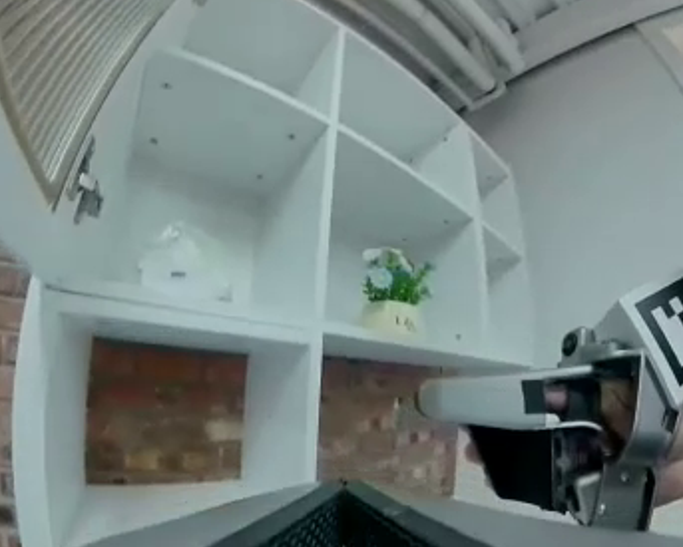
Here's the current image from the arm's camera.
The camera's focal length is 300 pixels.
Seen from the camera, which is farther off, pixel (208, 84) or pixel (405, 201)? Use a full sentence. Comparing pixel (405, 201) and pixel (208, 84), the more distant object is pixel (405, 201).
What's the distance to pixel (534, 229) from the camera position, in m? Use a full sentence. Pixel (534, 229) is at a depth of 1.155 meters.
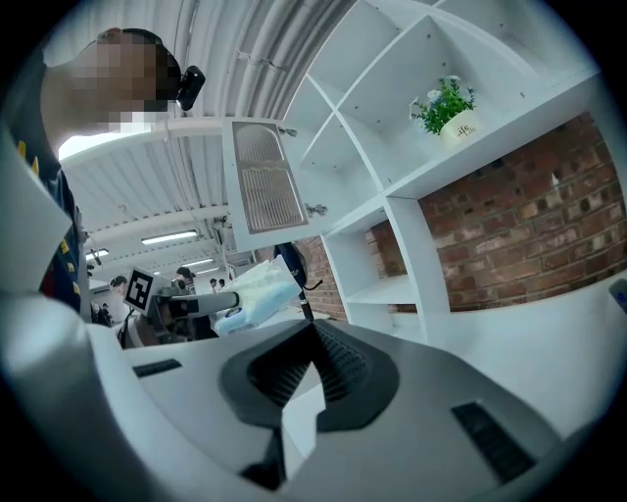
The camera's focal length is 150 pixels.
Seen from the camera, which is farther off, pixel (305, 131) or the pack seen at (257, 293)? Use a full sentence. Comparing the pack seen at (257, 293) and pixel (305, 131), the more distant object is pixel (305, 131).
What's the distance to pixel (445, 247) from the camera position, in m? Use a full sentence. Pixel (445, 247) is at a depth of 0.445 meters.
